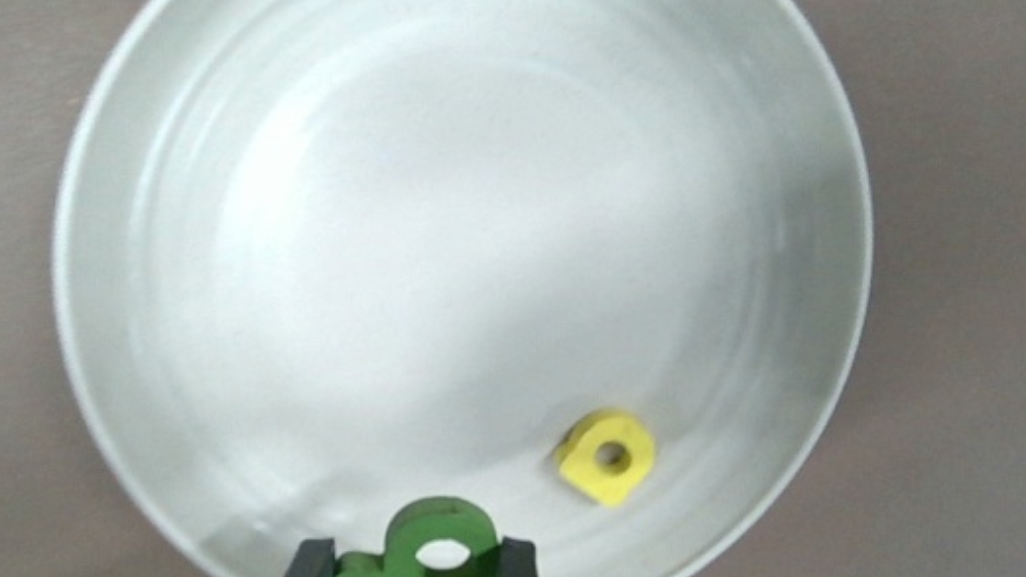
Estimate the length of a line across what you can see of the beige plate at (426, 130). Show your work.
Physical size ≈ 19.5 cm
Opposite edges: (56, 210), (872, 252)
Size in the image = √((872 − 56)² + (252 − 210)²) = 817 px
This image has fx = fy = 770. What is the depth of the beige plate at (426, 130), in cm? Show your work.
Distance from the camera = focal length × physical size / size in the image = 770 × 19.5 / 817 = 18.4 cm
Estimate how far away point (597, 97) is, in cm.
19.4
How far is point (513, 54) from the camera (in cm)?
18.9
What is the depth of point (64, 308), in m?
0.171
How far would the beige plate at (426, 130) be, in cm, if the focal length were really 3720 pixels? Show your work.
Distance from the camera = focal length × physical size / size in the image = 3720 × 19.5 / 817 = 88.8 cm
